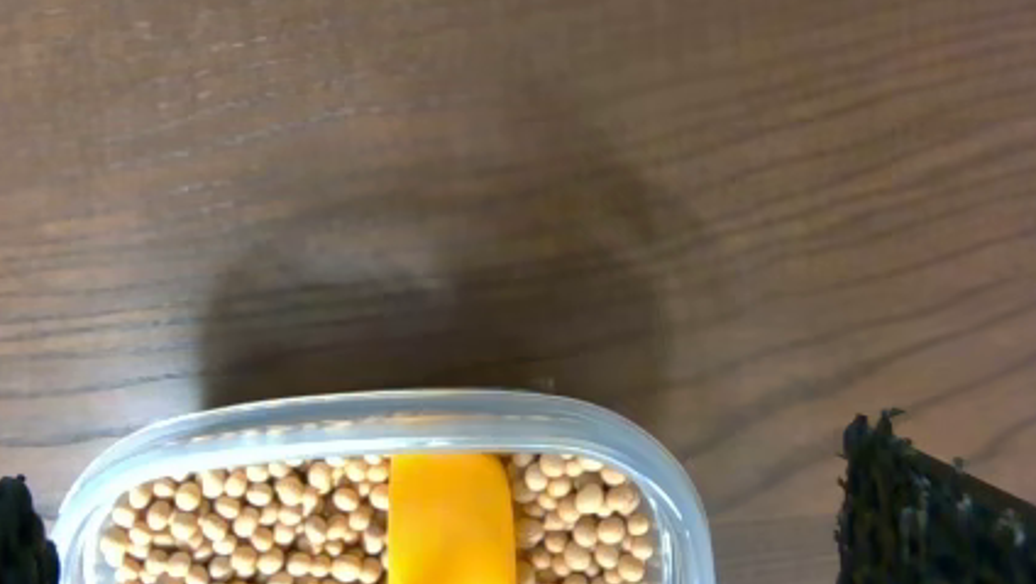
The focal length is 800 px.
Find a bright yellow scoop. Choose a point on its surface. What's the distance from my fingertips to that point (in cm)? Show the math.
Where the fingertips would meet: pixel (414, 536), depth ≈ 9.5 cm
Bright yellow scoop: pixel (453, 514), depth ≈ 18.8 cm
Ahead = object depth - fingertip depth = 18.8 - 9.5 = 9.3 cm
Right of the fingertips ≈ 0.9 cm
Down from the fingertips ≈ 2.9 cm
Straight-line distance = √(ahead² + right² + down²) = √(9.3² + 0.9² + 2.9²) = 9.8 cm
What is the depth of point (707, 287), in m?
0.248
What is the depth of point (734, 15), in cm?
23.5
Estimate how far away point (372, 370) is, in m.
0.254
